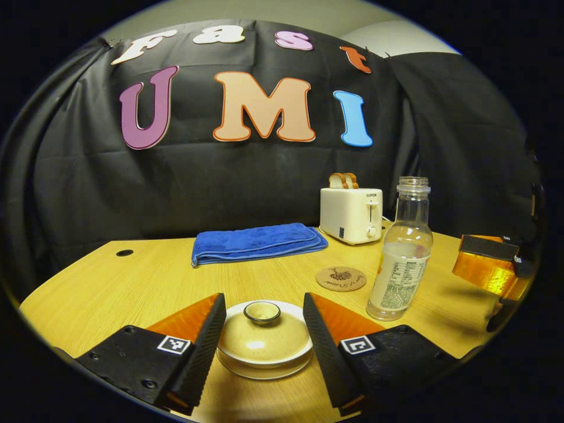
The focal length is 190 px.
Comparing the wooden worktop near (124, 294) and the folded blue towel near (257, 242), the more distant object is the folded blue towel.
